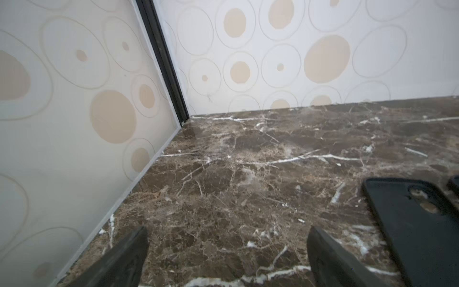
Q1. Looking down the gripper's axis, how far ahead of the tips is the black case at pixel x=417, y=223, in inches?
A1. The black case at pixel x=417, y=223 is 2.2 in ahead.

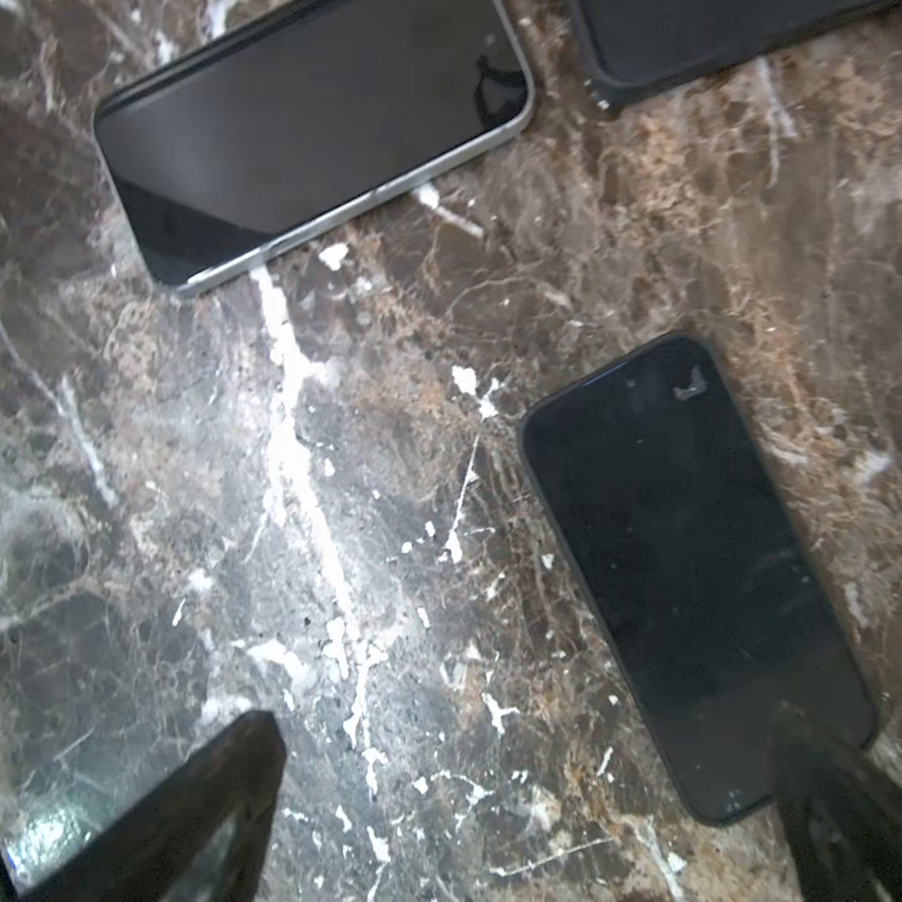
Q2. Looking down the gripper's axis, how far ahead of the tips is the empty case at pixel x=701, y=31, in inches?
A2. The empty case at pixel x=701, y=31 is 6.2 in ahead.

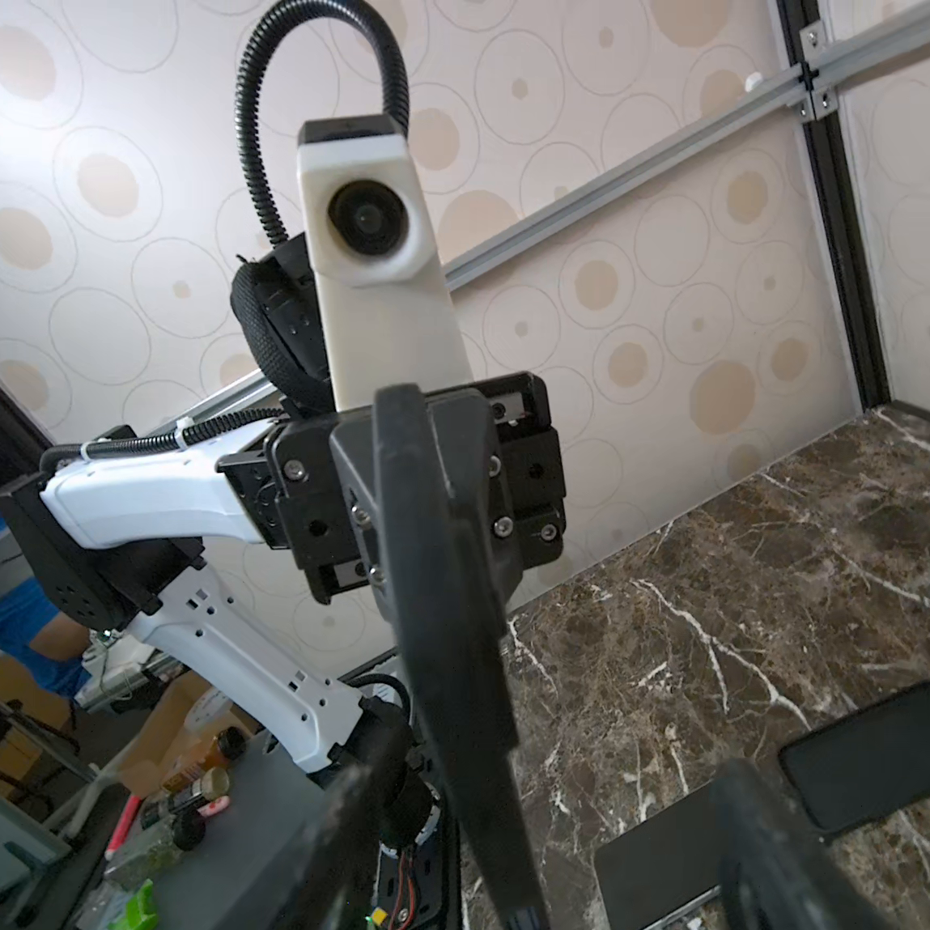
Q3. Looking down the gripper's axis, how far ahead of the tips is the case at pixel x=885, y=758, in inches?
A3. The case at pixel x=885, y=758 is 8.7 in ahead.

